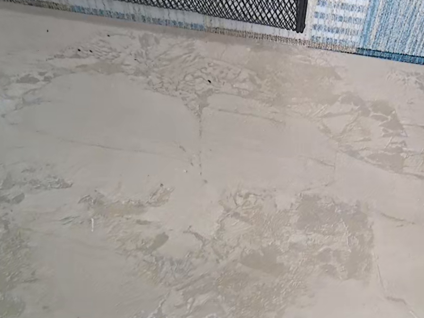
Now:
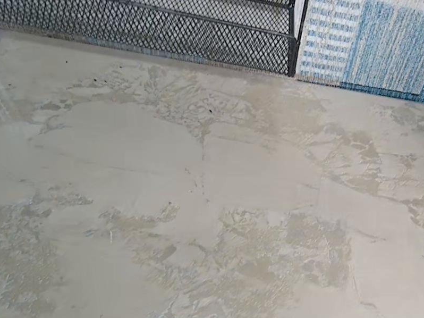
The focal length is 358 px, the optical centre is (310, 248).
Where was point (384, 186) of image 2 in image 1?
[411, 162]
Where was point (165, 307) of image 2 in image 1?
[154, 306]
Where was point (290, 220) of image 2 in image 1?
[302, 203]
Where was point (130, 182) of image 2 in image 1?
[117, 161]
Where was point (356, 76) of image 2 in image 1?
[375, 40]
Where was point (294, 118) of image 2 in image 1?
[305, 88]
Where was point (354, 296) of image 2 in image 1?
[379, 290]
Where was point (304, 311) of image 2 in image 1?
[320, 309]
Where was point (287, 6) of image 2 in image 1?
out of view
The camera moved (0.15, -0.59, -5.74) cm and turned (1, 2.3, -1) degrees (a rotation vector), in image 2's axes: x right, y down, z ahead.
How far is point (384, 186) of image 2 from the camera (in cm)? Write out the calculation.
In image 1: (411, 162)
Lens distortion: small, but non-square pixels can throw off triangulation
Depth by eye ≈ 45.2 cm
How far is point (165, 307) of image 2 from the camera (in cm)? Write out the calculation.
In image 1: (154, 306)
Lens distortion: small, but non-square pixels can throw off triangulation
Depth by eye ≈ 32.4 cm
